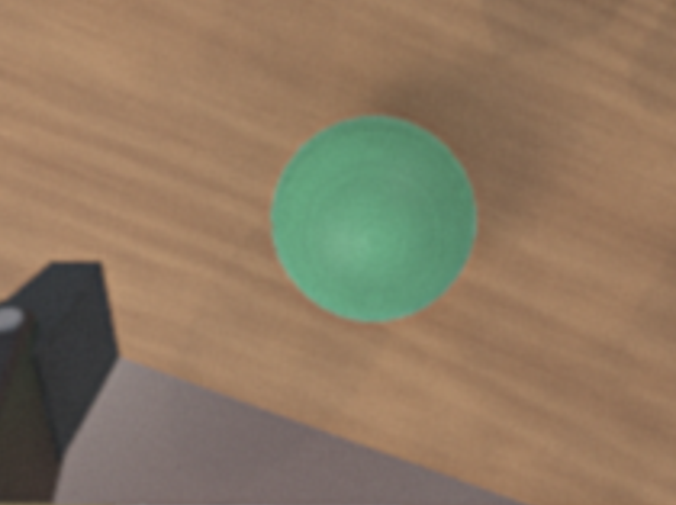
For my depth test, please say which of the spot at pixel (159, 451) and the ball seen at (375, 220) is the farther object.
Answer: the spot at pixel (159, 451)
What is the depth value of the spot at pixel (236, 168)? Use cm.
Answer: 26.5 cm
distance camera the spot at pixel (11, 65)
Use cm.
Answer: 26.1 cm
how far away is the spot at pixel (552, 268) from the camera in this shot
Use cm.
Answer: 26.8 cm
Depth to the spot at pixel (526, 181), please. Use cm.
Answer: 26.2 cm
